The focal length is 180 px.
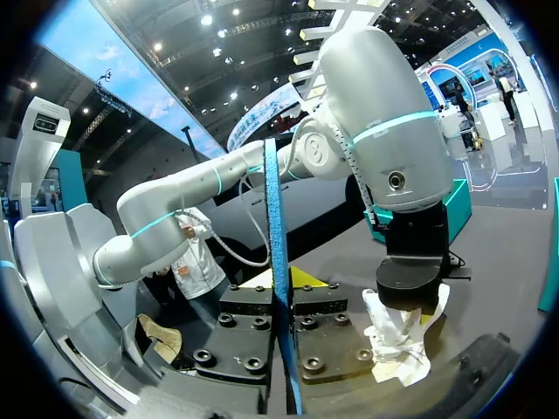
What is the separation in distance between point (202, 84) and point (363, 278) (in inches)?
241.10

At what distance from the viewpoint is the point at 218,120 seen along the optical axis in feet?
19.495

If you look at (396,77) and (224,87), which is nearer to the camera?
(396,77)

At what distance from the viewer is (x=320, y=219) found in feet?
9.074

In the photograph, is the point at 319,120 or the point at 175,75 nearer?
the point at 319,120

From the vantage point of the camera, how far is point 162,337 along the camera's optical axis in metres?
1.200

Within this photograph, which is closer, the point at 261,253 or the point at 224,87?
the point at 261,253

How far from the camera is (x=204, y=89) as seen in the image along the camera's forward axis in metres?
4.666

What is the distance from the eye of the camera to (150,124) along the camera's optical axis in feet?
15.201

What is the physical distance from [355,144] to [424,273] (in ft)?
0.440

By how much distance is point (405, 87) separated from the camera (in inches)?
4.19

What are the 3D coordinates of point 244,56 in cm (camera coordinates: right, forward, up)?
(-116.0, 414.0, 428.1)

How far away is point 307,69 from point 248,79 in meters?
2.237

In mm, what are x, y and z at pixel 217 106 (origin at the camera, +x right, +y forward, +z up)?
(-2276, 5465, 3271)

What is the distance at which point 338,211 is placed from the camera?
279.1 centimetres

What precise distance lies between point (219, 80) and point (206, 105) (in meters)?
1.026

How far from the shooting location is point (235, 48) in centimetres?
375.8
